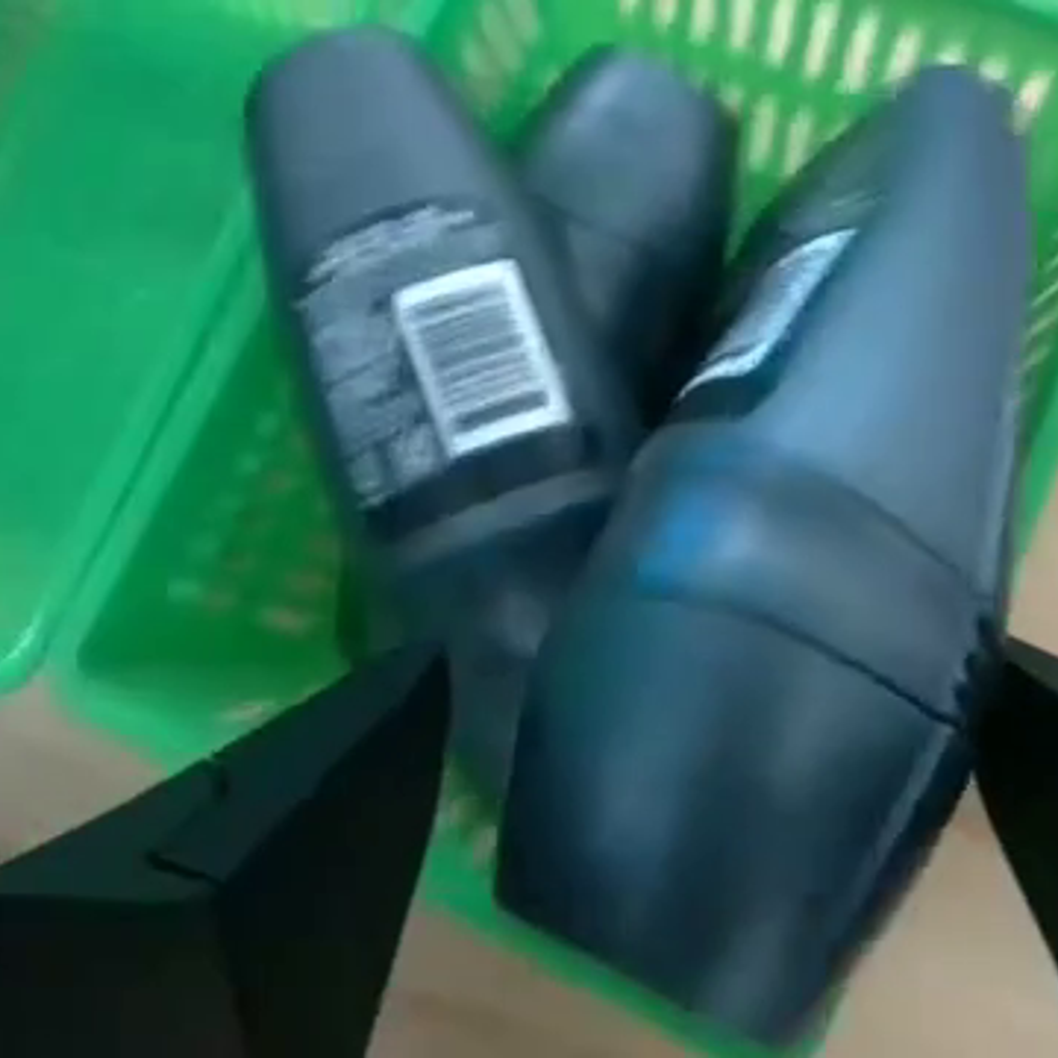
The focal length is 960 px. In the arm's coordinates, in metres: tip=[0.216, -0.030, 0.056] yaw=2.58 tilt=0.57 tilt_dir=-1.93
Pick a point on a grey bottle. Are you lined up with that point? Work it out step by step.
Grey bottle: at (800, 559)
Spot straight below the gripper: (729, 690)
Gap right in the image ≈ 0.007 m
Gap up in the image ≈ 0.010 m
Image right, in the arm's axes = (cos(yaw), sin(yaw)) = (cos(2.58), sin(2.58)) = (-0.846, 0.533)
Image up, in the arm's axes = (-sin(yaw), cos(yaw)) = (-0.533, -0.846)
Move = gap right * image right + gap up * image up = 0.007 * (-0.846, 0.533) + 0.010 * (-0.533, -0.846) = (-0.011, -0.005) m
Target = tip + move = (0.216, -0.030) + (-0.011, -0.005) = (0.205, -0.035) m
Length of the move = sqrt((-0.011)^2 + (-0.005)^2) = 0.012 m
Lined up (within 0.02 m)? 0.012 < 0.02, so yes
